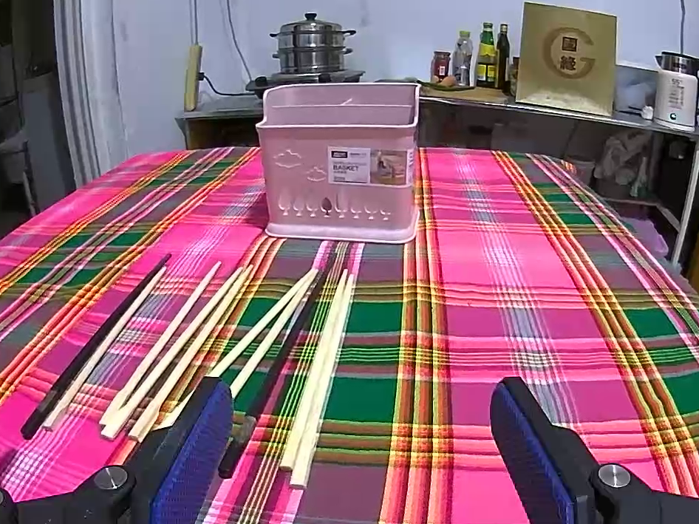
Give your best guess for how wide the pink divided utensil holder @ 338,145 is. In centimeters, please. Approx. 14.1 centimeters.
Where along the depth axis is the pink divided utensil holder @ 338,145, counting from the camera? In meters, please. Approx. 0.388 meters.
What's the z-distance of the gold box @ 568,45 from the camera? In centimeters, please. Approx. 108.2 centimeters.
